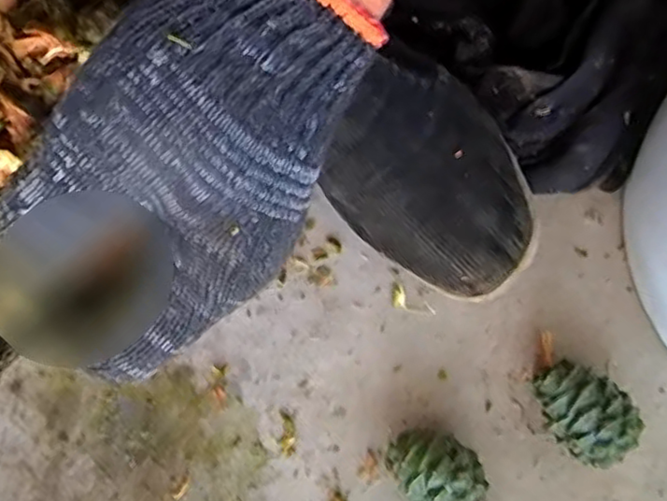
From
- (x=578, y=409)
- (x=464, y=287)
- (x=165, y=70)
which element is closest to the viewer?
(x=165, y=70)

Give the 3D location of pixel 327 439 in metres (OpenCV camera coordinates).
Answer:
(-0.003, 0.102, 0.362)

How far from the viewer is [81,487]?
35.9 cm

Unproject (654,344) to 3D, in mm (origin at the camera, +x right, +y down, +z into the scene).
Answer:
(176, 52, 369)

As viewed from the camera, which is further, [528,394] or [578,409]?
[528,394]

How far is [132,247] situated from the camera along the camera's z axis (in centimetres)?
18.5

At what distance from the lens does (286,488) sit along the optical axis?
35.5cm

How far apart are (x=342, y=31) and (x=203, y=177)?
5.5 cm

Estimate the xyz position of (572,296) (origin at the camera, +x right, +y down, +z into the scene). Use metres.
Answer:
(0.134, 0.026, 0.378)

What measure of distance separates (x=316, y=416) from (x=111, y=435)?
4.39 inches

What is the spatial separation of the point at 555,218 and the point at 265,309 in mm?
174

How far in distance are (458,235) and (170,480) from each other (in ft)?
0.656

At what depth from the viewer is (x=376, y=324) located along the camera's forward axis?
37.8 centimetres

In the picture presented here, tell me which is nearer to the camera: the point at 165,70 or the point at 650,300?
the point at 165,70

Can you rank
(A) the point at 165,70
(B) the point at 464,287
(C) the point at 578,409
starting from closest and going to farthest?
1. (A) the point at 165,70
2. (C) the point at 578,409
3. (B) the point at 464,287

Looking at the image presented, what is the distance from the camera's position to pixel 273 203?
0.613ft

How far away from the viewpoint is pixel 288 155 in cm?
18.6

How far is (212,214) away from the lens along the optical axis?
18.0 centimetres

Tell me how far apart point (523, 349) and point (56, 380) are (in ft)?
0.851

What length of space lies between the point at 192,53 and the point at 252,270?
2.39 inches

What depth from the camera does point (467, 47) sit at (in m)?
0.395

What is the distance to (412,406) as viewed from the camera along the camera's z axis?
36.6 centimetres

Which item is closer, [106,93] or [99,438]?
[106,93]
